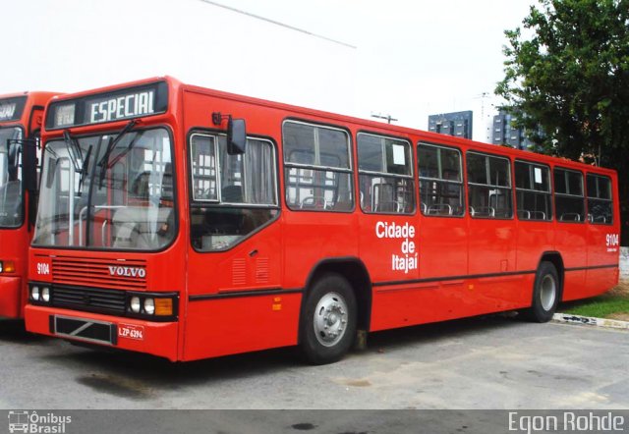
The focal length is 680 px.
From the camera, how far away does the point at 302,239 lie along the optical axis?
23.7 ft

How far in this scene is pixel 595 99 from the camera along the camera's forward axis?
49.0 ft

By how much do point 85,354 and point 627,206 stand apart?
14345 millimetres

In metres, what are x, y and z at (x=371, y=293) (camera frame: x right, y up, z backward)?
(0.67, -0.90, -8.01)

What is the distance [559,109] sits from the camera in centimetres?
1596

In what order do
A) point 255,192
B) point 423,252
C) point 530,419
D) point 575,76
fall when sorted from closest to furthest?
point 530,419 < point 255,192 < point 423,252 < point 575,76

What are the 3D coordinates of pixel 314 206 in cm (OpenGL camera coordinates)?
(1, 11, -745)

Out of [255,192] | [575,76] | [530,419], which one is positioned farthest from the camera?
[575,76]

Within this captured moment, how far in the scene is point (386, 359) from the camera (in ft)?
26.5

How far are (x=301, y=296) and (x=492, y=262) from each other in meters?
4.18

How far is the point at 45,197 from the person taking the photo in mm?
7199

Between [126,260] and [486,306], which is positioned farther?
[486,306]

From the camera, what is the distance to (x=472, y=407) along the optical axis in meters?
6.00

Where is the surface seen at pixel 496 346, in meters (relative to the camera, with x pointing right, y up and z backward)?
(2.51, -1.78, -9.33)

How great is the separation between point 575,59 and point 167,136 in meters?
11.3

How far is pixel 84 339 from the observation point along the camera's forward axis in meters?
6.44

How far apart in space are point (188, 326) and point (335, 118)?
123 inches

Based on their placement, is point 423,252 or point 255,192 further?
point 423,252

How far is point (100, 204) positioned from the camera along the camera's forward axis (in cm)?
657

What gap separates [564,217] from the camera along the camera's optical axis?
1229 cm

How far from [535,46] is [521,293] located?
721 centimetres

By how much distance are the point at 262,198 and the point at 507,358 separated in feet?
12.5

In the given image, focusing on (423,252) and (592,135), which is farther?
(592,135)
